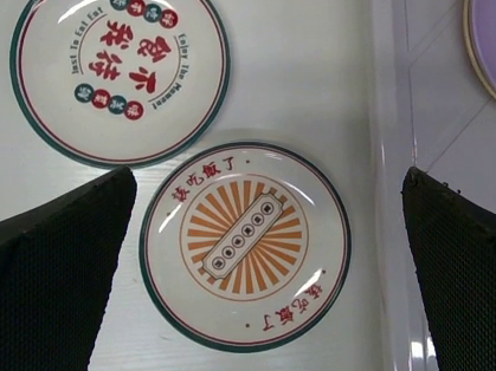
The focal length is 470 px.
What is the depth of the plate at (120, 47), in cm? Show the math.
Actual size ≈ 18.0 cm
Opposite edges: (11, 62), (229, 62)
Apparent size = 229 - 11 = 218 px
Distance = focal length × actual size / apparent size = 470 × 18.0 / 218 = 38.8 cm
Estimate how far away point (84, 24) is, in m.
0.397
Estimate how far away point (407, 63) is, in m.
0.425
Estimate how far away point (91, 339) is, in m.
0.118
